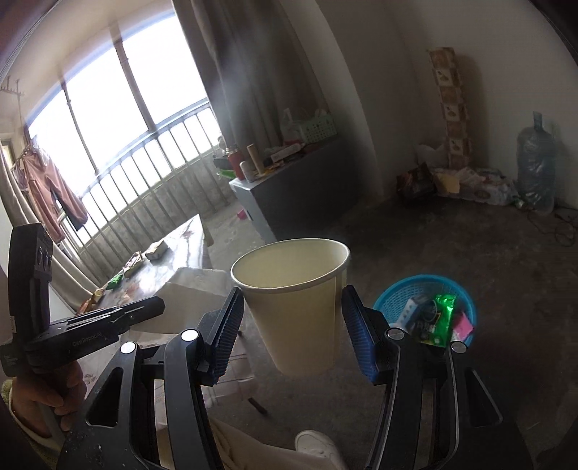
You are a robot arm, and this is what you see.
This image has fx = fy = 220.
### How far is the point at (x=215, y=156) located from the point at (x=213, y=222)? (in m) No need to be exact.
0.6

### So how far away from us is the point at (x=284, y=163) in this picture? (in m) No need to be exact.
1.0

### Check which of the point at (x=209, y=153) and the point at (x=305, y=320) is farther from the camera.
point at (x=209, y=153)

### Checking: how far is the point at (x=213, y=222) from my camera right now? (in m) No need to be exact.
2.0

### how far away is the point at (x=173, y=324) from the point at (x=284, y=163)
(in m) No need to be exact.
0.9

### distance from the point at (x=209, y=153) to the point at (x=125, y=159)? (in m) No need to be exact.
0.9

